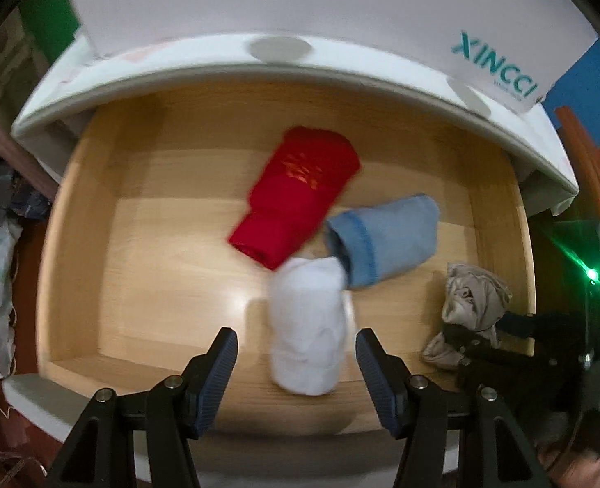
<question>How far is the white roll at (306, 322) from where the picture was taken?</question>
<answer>14.7 centimetres.</answer>
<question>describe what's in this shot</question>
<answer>An open wooden drawer with red, blue and white rolled cloths in it, two open black gripper fingers at the bottom, and a crumpled beige cloth by another black gripper on the right.</answer>
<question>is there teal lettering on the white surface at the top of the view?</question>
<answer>Yes, there's teal lettering near the top right.</answer>
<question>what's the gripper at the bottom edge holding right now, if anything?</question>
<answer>Nothing, its two black fingers are open.</answer>
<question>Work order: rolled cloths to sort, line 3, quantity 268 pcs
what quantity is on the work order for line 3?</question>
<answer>It's 268 pcs.</answer>
